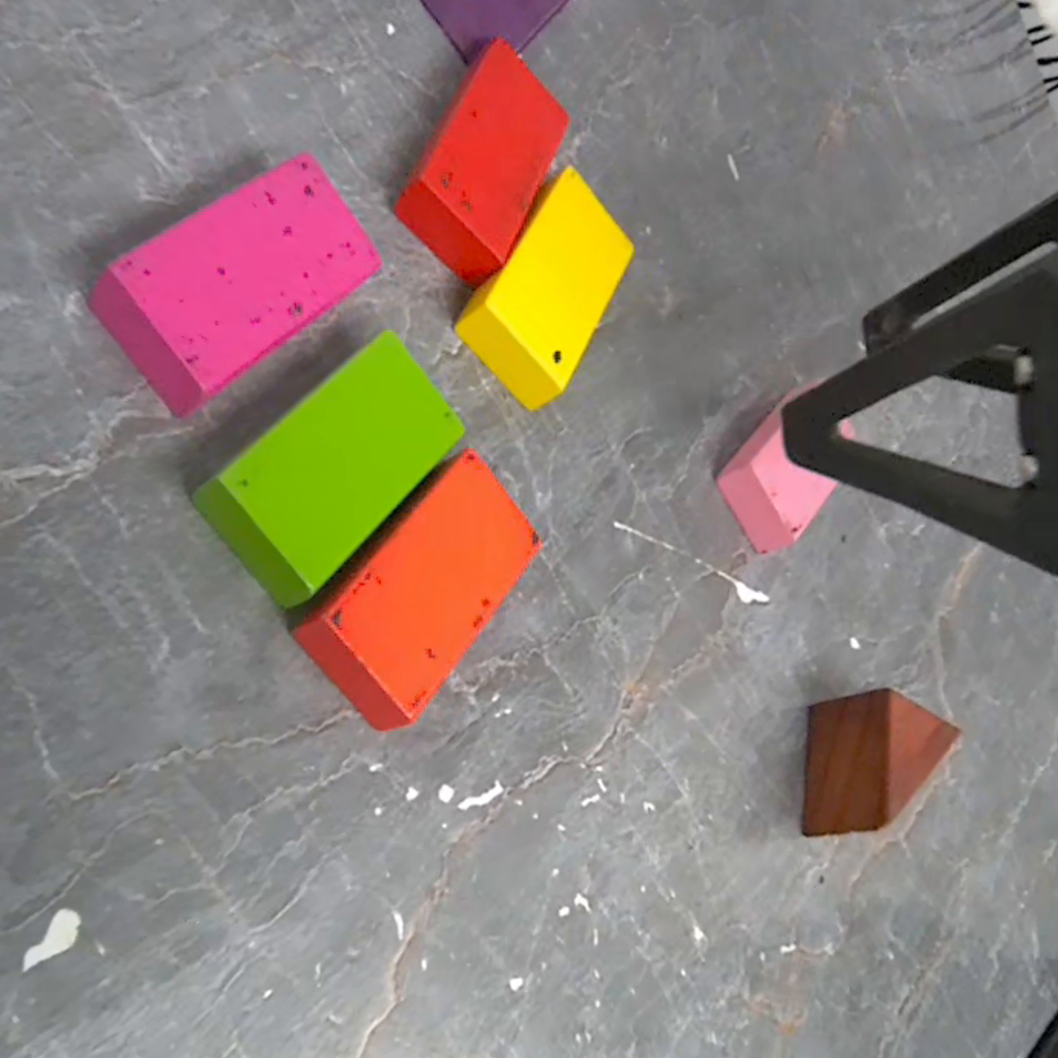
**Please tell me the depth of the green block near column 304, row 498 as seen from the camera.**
21.5 cm

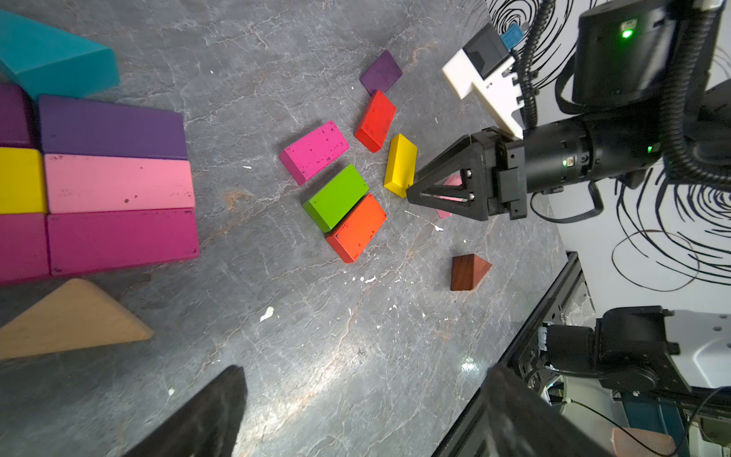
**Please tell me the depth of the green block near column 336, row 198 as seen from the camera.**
22.1 cm

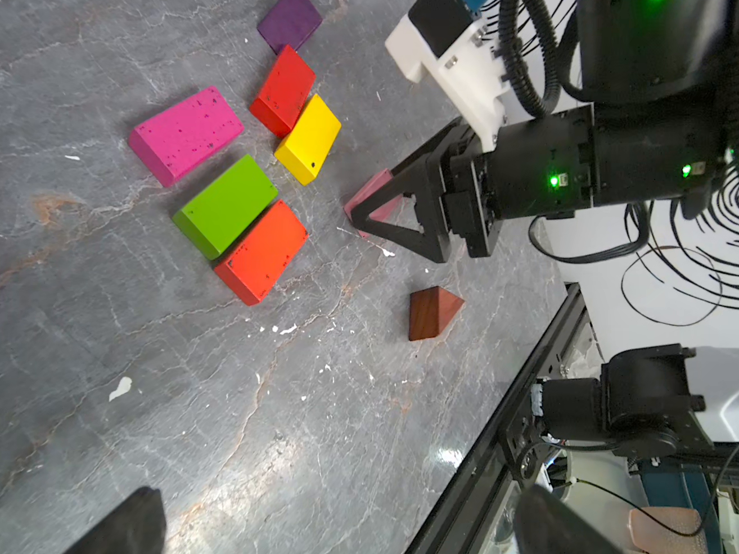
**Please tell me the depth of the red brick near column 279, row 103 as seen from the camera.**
25.6 cm

